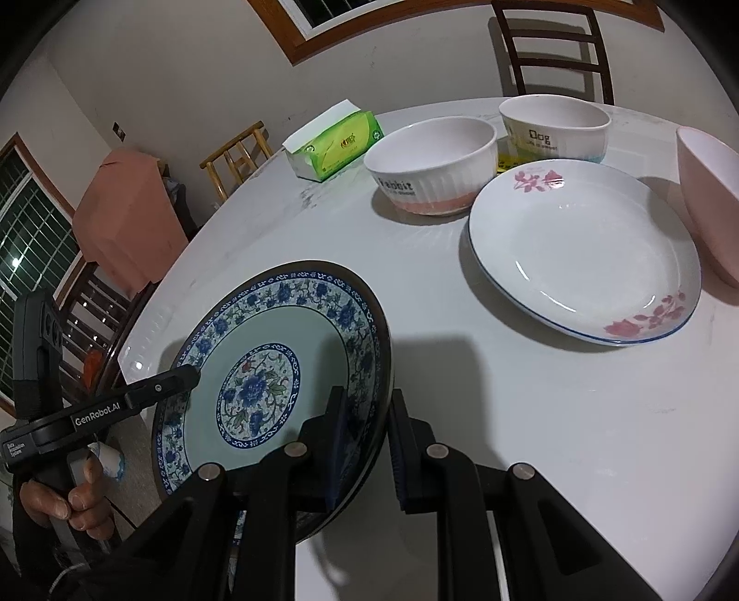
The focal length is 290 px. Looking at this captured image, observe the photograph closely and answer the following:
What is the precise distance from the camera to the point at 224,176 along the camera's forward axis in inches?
55.46

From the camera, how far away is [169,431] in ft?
0.540

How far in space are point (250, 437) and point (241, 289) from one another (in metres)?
0.116

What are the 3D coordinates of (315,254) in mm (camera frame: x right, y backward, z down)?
(-49, -270, -64)

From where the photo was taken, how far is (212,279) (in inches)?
13.98

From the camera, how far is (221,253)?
1.294 ft

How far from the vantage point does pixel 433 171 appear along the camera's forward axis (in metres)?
0.165

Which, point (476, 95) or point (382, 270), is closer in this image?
point (382, 270)

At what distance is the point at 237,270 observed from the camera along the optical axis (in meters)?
0.332

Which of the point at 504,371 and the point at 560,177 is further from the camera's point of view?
the point at 560,177

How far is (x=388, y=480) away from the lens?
13.0 centimetres

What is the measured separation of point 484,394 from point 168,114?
2.199m

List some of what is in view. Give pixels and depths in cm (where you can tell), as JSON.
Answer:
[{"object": "pink bowl", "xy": [707, 199]}, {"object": "Dog bowl", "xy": [554, 125]}, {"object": "Rabbit bowl", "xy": [430, 167], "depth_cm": 16.4}]

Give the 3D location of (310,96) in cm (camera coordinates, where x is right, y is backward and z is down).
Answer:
(-24.2, -95.9, -99.2)

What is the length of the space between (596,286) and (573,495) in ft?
0.406

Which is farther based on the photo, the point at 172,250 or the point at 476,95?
the point at 172,250

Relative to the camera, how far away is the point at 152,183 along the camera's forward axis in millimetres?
1446

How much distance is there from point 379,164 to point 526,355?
0.633 feet
